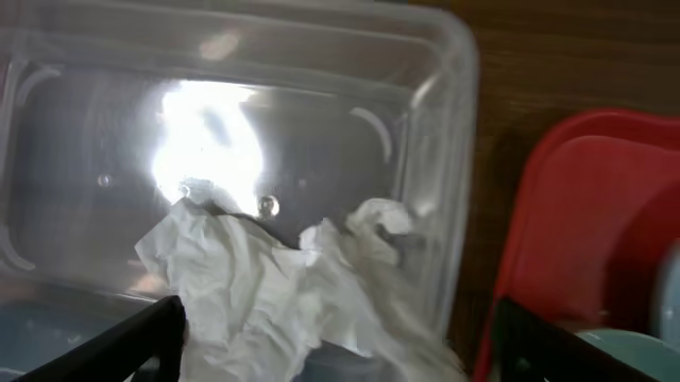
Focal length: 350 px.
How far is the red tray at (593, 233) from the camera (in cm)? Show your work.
Actual size ≈ 13.5 cm
Opposite edges: (573, 320), (624, 110)
Apparent size = √((624 - 573)² + (320 - 110)²) = 216 px
Distance = focal length × actual size / apparent size = 350 × 13.5 / 216 = 21.9 cm
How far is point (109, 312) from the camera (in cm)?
24.6
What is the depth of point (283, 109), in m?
0.23
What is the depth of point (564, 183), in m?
0.22
